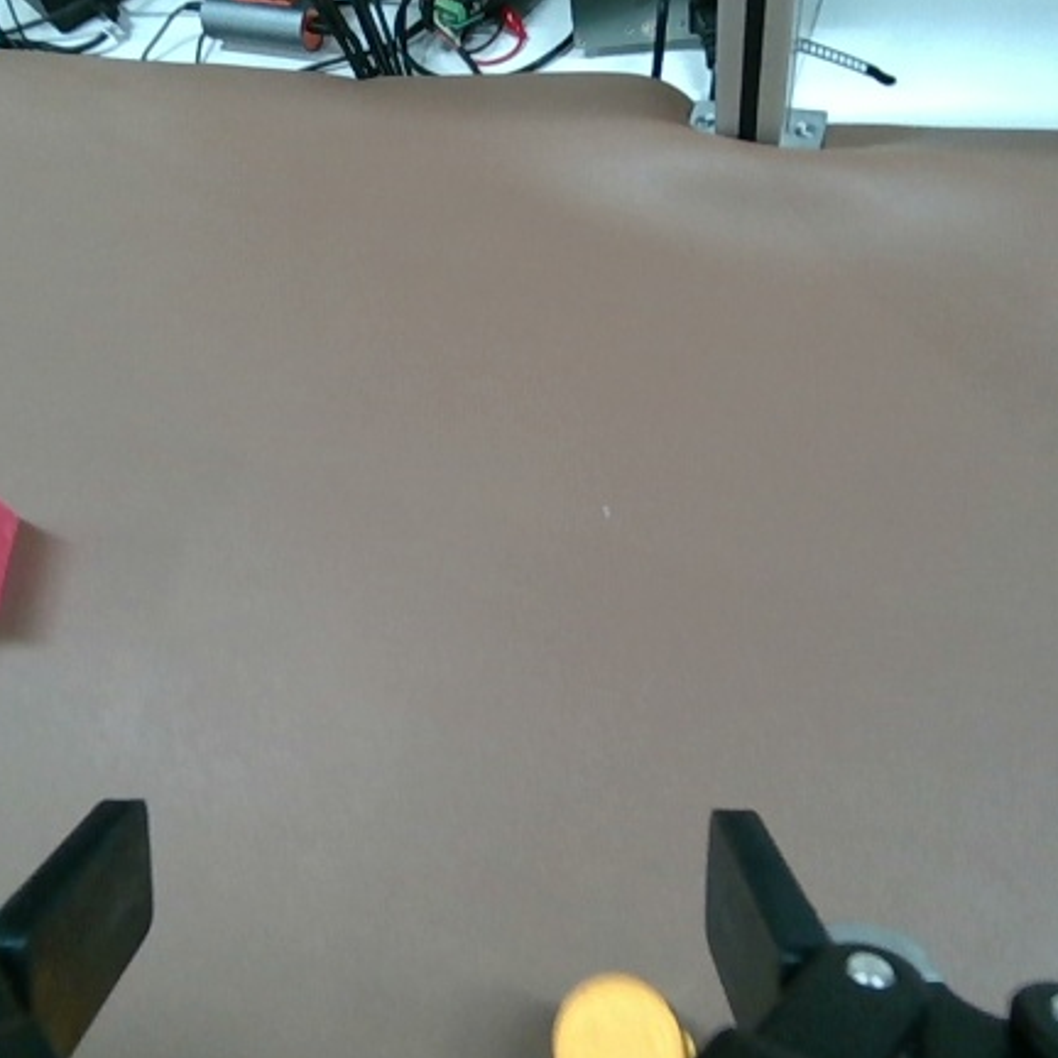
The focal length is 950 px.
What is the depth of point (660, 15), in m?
0.610
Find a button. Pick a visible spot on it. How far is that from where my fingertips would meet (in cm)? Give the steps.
Where the fingertips would meet: pixel (430, 861), depth ≈ 16.4 cm
Button: pixel (618, 1034), depth ≈ 28.2 cm
Forward = object depth - fingertip depth = 28.2 - 16.4 = 11.8 cm
Right of the fingertips ≈ 4.9 cm
Down from the fingertips ≈ 9.7 cm
Total distance = √(forward² + right² + down²) = √(11.8² + 4.9² + 9.7²) = 16.0 cm
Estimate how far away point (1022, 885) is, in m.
0.350
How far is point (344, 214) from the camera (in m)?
0.595
